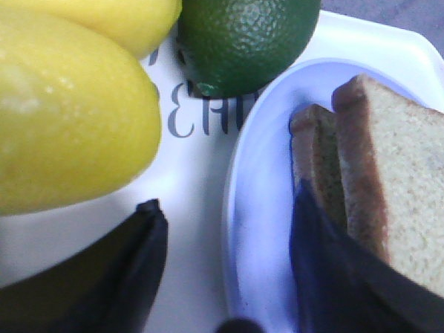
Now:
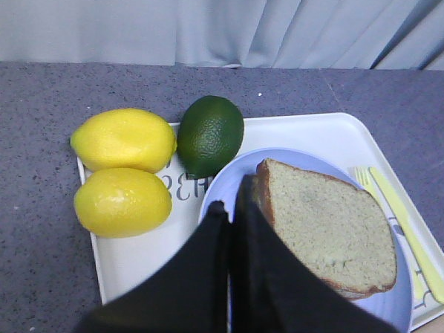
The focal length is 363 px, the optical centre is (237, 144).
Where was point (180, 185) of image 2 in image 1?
[175, 106]
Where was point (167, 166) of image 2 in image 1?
[151, 58]
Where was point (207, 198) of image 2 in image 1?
[242, 139]
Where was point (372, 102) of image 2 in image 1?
[437, 30]
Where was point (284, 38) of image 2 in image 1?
out of view
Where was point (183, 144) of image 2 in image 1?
[200, 10]
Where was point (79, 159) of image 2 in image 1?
out of view
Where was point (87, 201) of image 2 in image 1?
out of view
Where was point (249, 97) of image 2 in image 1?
out of view
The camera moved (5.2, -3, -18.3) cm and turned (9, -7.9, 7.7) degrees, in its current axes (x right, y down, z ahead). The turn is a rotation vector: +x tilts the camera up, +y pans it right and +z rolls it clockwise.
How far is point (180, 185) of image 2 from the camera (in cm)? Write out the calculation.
In image 1: (175, 106)
Lens distortion: small
Corrected for the turn = (175, 106) rotated by (-9, 7.9, -7.7) degrees = (225, 168)
Parallax in x = 225 - 180 = 45 px
Pixels from centre = 225 - 237 = -12 px
Depth = (focal length * move right - pixels from centre * move ahead) / parallax = (363 * 5.2 - (-12) * (-18.3)) / 45 = (1887.6 - 219.6) / 45 = 1668 / 45 = 37.1 cm
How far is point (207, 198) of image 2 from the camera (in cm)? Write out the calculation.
In image 1: (242, 139)
Lens distortion: small
Corrected for the turn = (242, 139) rotated by (-9, 7.9, -7.7) degrees = (296, 193)
Parallax in x = 296 - 207 = 89 px
Pixels from centre = 296 - 237 = 59 px
Depth = (focal length * move right - pixels from centre * move ahead) / parallax = (363 * 5.2 - 59 * (-18.3)) / 89 = (1887.6 - (-1079.7)) / 89 = 2967.3 / 89 = 33.3 cm
